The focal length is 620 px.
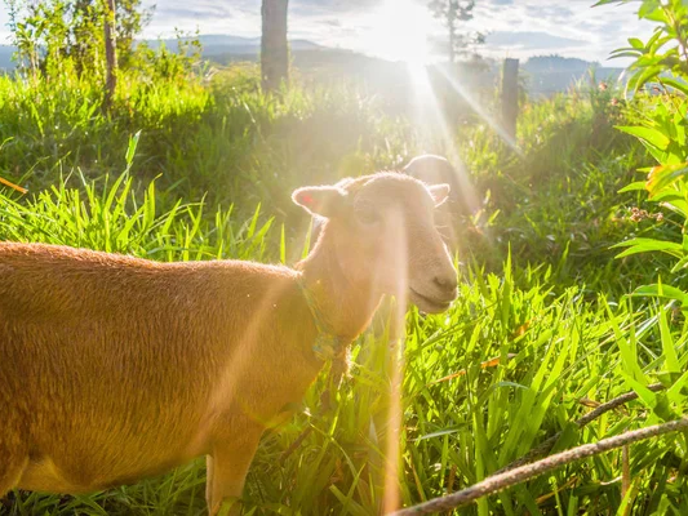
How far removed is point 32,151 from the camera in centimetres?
608

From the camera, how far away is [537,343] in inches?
118

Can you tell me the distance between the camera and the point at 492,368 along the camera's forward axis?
3203mm

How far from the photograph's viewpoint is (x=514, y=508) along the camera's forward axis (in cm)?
233

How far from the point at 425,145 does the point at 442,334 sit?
5918 millimetres

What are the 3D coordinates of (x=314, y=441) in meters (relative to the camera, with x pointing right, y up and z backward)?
(-0.13, -0.79, -2.64)

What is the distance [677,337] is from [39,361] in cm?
389

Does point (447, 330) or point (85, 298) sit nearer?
point (85, 298)

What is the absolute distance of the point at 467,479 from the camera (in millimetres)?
2294

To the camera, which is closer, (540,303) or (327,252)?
(327,252)

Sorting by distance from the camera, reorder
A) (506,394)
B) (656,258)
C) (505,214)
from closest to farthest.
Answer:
(506,394) → (656,258) → (505,214)

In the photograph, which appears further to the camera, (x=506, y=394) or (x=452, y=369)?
(x=452, y=369)

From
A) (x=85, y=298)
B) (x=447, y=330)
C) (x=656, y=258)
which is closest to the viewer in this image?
(x=85, y=298)

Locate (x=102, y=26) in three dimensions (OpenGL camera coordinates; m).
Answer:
(-3.58, 3.44, -9.09)

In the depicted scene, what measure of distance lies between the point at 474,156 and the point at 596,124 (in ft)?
7.32

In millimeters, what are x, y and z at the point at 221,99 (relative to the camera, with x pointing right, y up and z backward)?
(-1787, 2303, -8972)

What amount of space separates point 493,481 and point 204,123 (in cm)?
748

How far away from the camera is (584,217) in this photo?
6.85 meters

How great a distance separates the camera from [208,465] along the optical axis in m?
2.39

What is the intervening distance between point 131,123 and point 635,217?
6.81 metres

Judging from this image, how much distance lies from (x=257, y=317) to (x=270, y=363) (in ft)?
0.58

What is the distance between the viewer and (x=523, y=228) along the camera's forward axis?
6.77 m

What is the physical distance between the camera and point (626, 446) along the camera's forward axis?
1.88 metres
